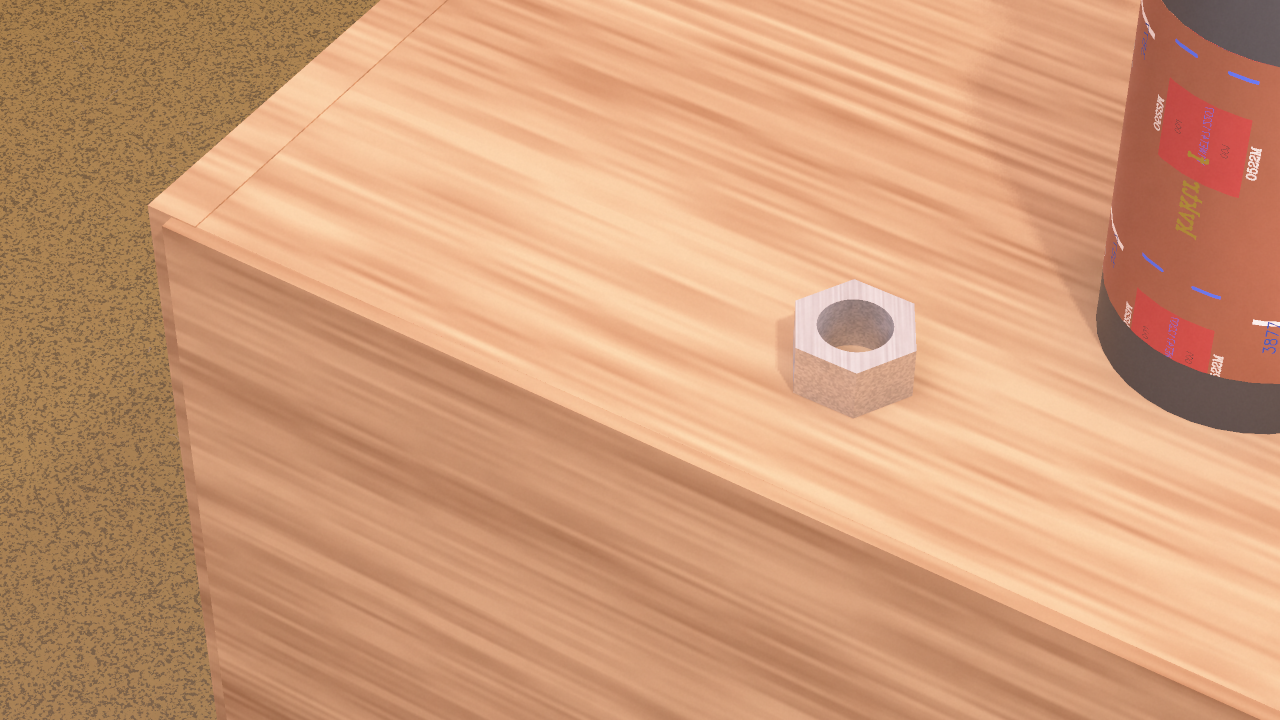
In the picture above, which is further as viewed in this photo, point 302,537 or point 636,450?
point 302,537

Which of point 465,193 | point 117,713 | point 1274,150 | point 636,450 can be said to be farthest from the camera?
point 117,713

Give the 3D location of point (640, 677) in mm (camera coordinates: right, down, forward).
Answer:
(0, 72, 722)

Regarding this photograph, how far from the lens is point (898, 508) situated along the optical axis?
25.81 inches

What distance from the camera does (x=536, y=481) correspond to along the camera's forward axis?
0.698 meters

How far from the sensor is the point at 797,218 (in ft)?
2.367

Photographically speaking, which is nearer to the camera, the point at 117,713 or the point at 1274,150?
the point at 1274,150

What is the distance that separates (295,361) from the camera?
2.367ft

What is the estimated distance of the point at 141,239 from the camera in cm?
149.8

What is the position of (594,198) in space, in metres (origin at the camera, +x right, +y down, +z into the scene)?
(-0.010, -0.037, 0.726)

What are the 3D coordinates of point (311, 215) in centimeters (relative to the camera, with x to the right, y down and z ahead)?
(-7.5, -3.3, 72.1)

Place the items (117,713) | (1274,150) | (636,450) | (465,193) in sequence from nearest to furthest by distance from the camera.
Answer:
1. (1274,150)
2. (636,450)
3. (465,193)
4. (117,713)

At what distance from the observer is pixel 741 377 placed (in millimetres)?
684

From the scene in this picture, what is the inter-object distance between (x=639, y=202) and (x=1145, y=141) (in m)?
0.132

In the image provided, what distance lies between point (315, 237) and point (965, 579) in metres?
0.174

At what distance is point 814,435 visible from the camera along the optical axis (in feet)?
2.201

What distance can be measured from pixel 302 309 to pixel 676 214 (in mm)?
88

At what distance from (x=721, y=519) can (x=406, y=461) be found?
0.088 meters

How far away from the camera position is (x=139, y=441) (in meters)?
1.401

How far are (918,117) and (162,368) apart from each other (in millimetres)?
745

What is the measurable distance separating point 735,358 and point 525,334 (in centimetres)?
4.6

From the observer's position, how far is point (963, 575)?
2.106 ft

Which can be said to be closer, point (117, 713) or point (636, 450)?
point (636, 450)
